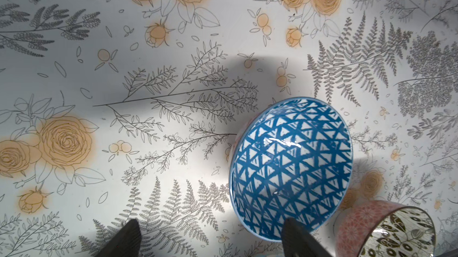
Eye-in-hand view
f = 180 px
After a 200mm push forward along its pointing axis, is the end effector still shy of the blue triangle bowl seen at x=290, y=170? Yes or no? No
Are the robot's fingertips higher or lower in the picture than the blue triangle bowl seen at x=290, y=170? Lower
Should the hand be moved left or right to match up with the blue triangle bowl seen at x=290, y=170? right
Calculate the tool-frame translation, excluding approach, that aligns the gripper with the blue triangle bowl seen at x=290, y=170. Right: 89mm and down: 45mm
